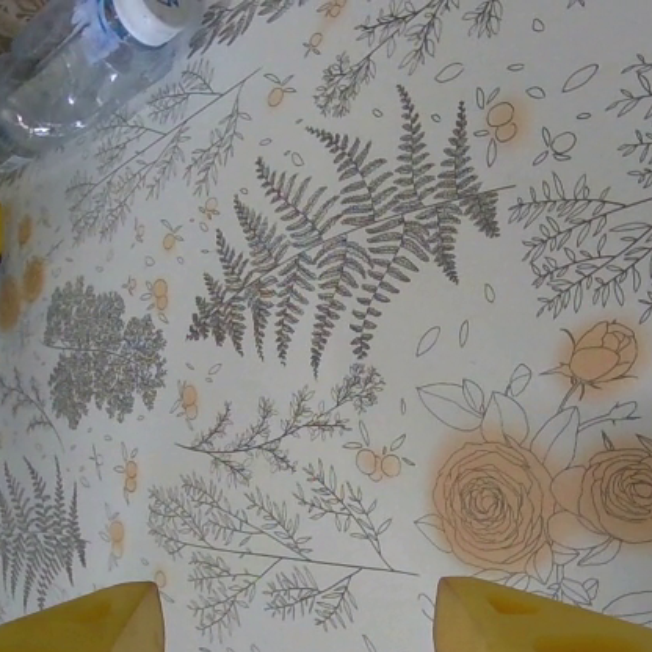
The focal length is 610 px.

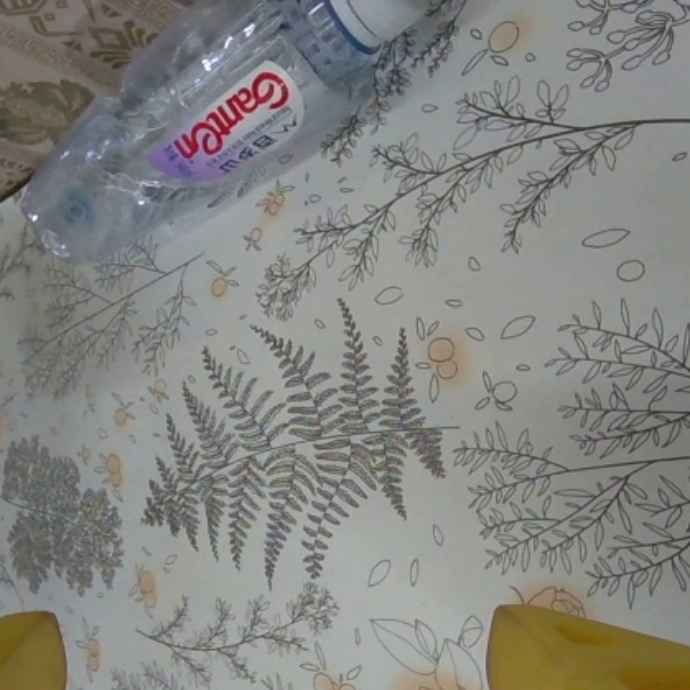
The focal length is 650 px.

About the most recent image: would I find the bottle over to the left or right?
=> Left
